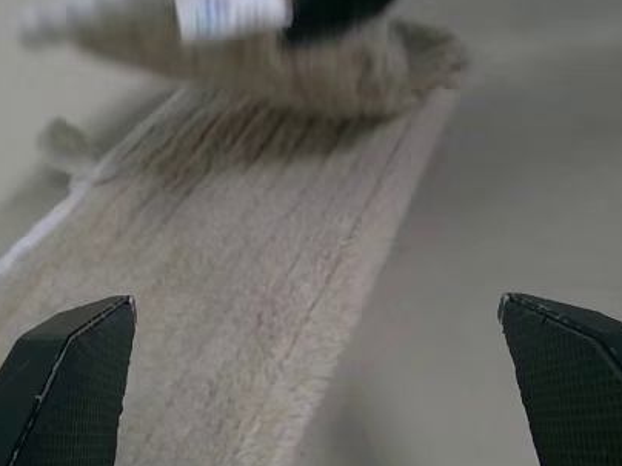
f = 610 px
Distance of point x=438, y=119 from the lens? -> Somewhere near 0.233 meters.
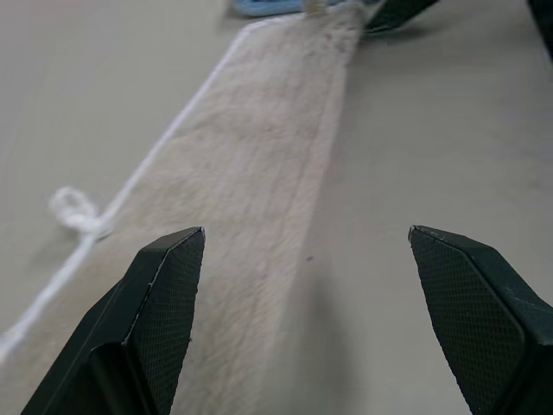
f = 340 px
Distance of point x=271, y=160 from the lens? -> Somewhere near 0.198 meters.
